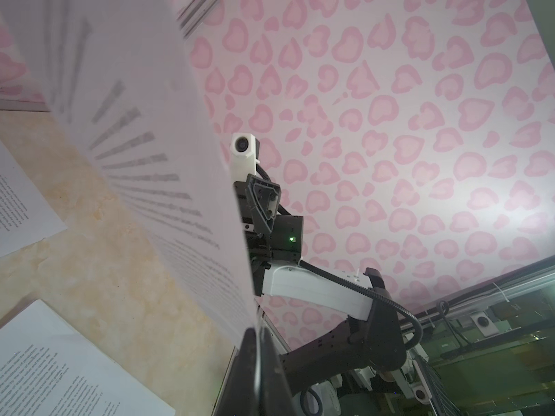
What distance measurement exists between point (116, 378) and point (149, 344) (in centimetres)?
7.8

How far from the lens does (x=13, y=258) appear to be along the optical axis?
0.317m

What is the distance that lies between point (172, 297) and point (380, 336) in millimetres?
438

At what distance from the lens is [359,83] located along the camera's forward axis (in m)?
0.607

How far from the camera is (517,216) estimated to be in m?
0.655

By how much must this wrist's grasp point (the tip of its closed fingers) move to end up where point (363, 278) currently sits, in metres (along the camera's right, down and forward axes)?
(0.150, 0.060, 0.311)

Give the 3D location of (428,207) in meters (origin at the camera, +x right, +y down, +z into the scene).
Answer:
(0.409, 0.000, 0.680)

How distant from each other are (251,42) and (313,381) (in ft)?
2.387

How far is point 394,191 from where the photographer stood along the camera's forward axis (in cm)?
67.8

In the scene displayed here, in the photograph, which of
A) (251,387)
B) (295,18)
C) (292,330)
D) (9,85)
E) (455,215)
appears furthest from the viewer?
(292,330)

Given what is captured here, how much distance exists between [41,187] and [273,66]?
56.8cm

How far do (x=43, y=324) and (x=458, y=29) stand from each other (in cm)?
94.5

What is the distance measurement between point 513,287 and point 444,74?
542 millimetres

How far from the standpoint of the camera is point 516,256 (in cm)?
68.0

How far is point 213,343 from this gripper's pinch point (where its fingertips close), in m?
0.575

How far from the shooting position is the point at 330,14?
0.565 m

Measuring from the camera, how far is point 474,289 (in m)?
0.710

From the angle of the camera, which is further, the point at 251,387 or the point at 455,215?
the point at 455,215

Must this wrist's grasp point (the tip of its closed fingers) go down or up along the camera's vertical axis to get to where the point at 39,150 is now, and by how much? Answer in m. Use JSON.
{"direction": "up", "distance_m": 0.157}

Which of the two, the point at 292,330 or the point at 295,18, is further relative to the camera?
the point at 292,330

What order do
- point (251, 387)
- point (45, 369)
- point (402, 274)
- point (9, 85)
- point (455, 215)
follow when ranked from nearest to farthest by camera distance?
point (251, 387) < point (45, 369) < point (9, 85) < point (455, 215) < point (402, 274)

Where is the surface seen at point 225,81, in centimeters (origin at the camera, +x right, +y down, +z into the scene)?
(-14.6, -32.6, 63.4)

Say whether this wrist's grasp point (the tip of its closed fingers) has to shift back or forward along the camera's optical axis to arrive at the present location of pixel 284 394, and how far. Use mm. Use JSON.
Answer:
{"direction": "back", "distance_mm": 31}

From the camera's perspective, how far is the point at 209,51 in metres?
0.613

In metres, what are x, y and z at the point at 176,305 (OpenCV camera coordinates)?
(-0.242, 0.217, 0.535)

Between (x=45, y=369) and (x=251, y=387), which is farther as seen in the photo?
(x=45, y=369)

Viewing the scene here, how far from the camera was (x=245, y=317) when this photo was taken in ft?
0.293
